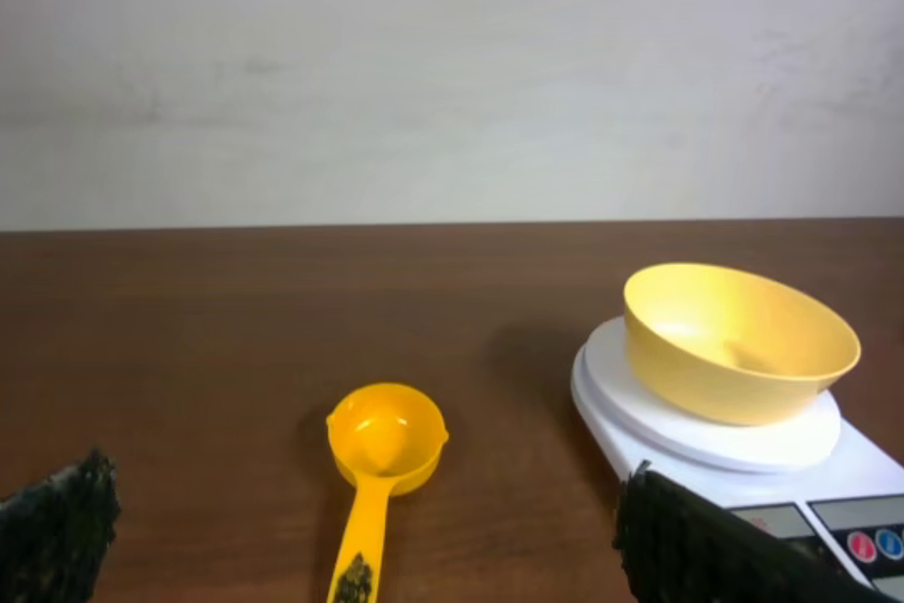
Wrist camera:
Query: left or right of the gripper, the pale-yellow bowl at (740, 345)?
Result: The side of the gripper that the pale-yellow bowl at (740, 345) is on is the right.
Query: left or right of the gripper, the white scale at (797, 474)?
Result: The side of the gripper that the white scale at (797, 474) is on is the right.
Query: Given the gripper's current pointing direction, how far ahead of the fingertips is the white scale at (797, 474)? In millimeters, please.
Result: The white scale at (797, 474) lies ahead of the gripper tips, along the gripper axis, by 151 millimeters.
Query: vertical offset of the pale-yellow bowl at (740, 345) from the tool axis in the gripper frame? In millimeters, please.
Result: In the gripper's own frame, the vertical correction needed to align with the pale-yellow bowl at (740, 345) is 111 millimeters down.
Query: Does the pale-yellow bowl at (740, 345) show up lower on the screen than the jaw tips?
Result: No.
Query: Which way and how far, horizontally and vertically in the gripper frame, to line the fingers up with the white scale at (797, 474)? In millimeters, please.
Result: To line the gripper up with the white scale at (797, 474) in its own frame, it should move 230 millimeters right and 140 millimeters down.
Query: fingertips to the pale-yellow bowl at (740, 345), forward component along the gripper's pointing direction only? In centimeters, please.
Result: The gripper's remaining advance to be level with the pale-yellow bowl at (740, 345) is 23.8 centimeters.
